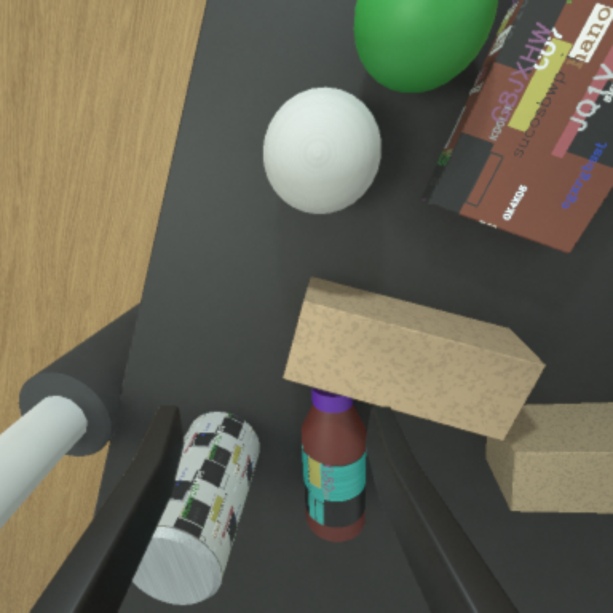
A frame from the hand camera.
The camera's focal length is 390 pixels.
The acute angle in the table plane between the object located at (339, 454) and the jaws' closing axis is 86 degrees.
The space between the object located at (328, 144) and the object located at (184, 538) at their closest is 0.186 m.
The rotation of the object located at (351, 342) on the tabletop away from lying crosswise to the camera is 14 degrees.
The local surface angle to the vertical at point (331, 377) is 90 degrees.
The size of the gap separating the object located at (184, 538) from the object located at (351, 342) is 0.085 m.
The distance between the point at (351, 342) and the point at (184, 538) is 0.152 m.
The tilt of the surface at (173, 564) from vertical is 90 degrees.
